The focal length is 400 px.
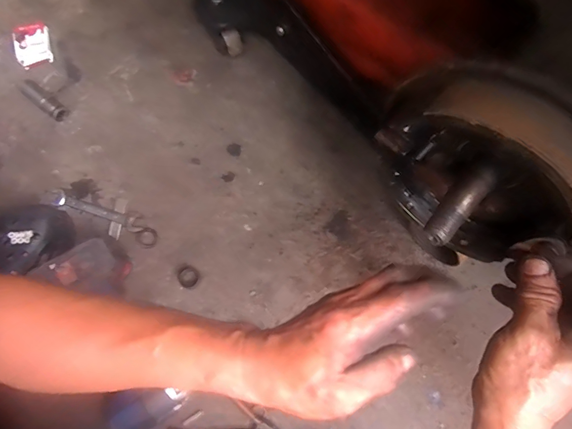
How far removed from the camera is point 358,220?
623mm

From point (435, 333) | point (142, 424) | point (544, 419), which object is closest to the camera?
point (544, 419)

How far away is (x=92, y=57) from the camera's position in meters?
0.655

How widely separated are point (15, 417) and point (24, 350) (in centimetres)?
32.4

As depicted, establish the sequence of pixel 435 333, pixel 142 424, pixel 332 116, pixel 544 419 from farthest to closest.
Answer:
pixel 332 116, pixel 435 333, pixel 142 424, pixel 544 419

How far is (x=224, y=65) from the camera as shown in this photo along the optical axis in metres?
0.654

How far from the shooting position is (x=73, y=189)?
2.004 feet

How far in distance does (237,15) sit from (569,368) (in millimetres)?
581

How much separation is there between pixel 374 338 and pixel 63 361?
0.220 metres

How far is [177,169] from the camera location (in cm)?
62.6

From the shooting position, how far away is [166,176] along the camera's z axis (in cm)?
62.0

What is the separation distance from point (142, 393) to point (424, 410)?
1.246 ft

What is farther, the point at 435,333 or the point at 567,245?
the point at 435,333

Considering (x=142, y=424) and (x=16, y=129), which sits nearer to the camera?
(x=142, y=424)

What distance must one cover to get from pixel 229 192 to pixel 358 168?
20.4 cm

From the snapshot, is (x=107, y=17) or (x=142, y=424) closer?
(x=142, y=424)

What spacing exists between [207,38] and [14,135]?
334 millimetres

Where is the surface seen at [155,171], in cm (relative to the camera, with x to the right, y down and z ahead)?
(-20.2, -6.6, 62.1)

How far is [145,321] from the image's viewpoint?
0.289m

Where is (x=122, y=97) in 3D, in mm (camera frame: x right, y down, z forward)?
(-262, -187, 641)

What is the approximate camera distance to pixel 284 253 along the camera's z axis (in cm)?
60.5

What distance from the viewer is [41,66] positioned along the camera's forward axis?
0.642 meters

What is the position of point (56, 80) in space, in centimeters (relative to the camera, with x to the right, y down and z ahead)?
(-37.1, -21.7, 64.5)
